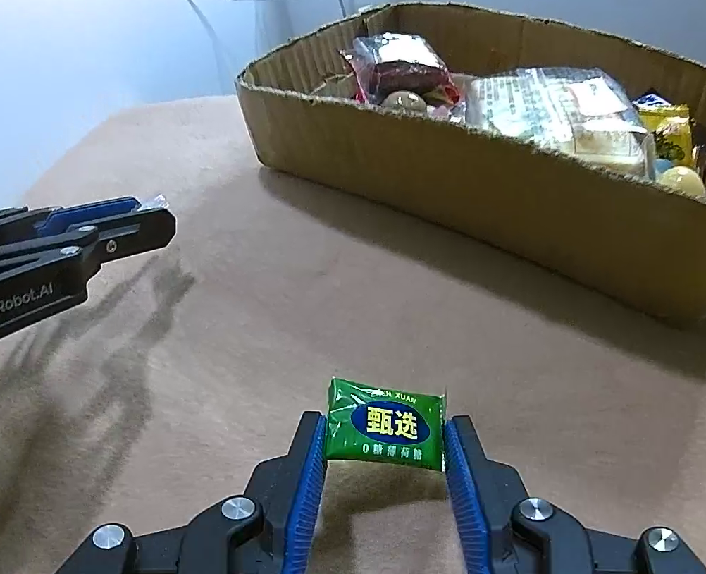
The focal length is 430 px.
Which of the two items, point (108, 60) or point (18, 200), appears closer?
point (18, 200)

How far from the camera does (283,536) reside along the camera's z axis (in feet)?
0.230

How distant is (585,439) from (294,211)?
17.7 cm

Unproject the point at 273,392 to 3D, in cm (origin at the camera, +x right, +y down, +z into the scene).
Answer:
(-3.1, 3.9, 15.9)

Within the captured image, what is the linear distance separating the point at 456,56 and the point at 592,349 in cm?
24.7

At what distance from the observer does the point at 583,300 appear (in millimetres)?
162

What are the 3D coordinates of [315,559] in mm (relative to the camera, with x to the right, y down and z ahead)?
(-13, 84, 116)

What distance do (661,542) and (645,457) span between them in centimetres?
7.5

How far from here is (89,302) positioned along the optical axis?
214 millimetres

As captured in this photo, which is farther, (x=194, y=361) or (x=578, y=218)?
(x=194, y=361)

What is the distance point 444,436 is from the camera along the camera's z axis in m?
0.115

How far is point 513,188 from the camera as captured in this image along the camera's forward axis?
0.149 m

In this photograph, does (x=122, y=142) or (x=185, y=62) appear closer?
(x=122, y=142)

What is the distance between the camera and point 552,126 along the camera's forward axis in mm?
174

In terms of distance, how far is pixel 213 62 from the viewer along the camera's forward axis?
573 millimetres

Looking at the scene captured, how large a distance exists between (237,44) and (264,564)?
0.719m

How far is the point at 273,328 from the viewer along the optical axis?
180 millimetres

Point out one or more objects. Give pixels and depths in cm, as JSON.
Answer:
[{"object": "green mint packet", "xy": [387, 425], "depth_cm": 11.7}]
